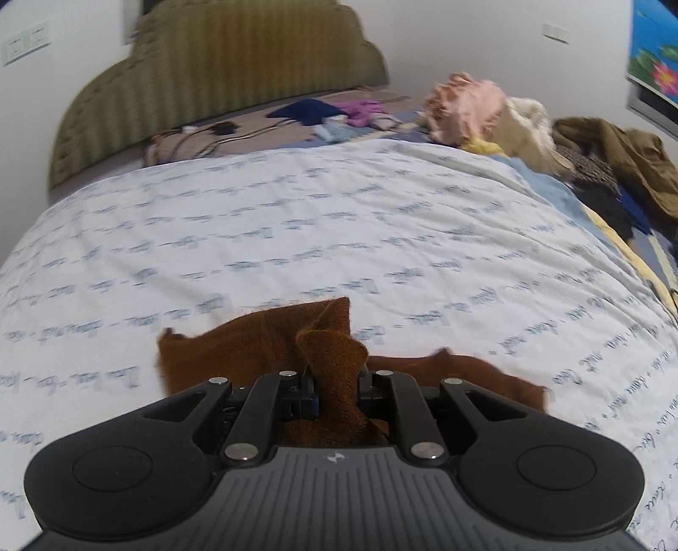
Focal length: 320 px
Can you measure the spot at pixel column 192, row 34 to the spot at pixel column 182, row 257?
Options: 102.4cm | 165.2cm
102.4cm
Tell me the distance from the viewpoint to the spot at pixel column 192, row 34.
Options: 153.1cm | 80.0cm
80.0cm
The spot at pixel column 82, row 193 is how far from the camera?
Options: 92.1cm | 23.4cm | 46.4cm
46.4cm
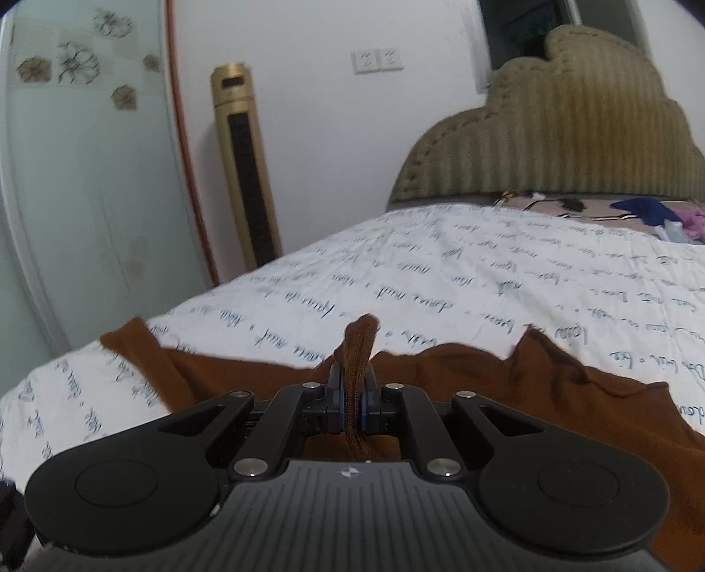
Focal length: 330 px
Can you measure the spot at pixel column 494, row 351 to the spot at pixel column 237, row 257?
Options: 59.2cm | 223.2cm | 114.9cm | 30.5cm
114.9cm
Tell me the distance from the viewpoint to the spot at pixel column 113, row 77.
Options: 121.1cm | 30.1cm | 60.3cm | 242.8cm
60.3cm
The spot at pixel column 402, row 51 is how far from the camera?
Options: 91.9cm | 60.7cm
91.9cm
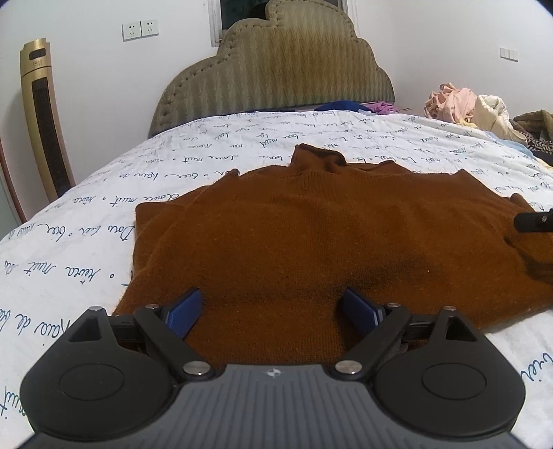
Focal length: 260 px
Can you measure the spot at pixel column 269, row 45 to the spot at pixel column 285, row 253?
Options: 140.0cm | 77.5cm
140.0cm
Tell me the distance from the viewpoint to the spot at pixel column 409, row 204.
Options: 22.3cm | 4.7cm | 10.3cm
22.3cm
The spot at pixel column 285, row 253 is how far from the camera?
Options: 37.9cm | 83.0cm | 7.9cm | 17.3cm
17.3cm
